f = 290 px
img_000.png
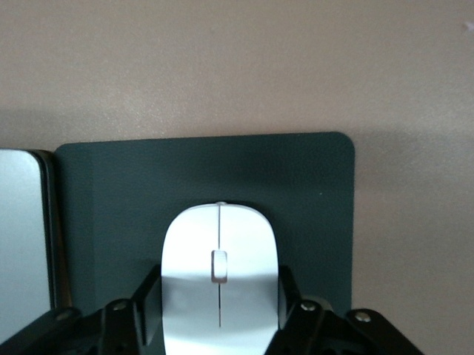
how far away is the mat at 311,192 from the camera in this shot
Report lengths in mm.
154 mm.
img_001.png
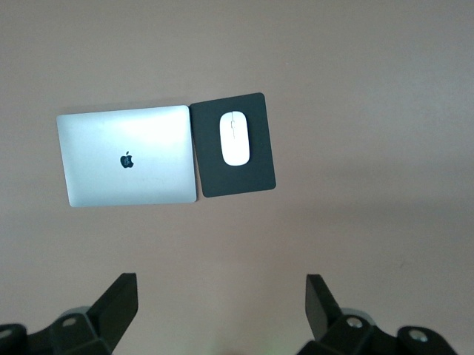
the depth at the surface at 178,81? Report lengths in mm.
611 mm.
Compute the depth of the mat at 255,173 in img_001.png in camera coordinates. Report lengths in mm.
628 mm.
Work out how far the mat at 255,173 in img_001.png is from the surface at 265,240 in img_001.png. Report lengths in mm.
151 mm.
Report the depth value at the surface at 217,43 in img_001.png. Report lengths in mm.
594 mm.
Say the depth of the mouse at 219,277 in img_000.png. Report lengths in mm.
135 mm.
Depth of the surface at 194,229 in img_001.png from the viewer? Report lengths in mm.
658 mm.
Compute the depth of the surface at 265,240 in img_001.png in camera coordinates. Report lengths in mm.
649 mm.
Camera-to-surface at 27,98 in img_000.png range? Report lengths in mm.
150 mm.
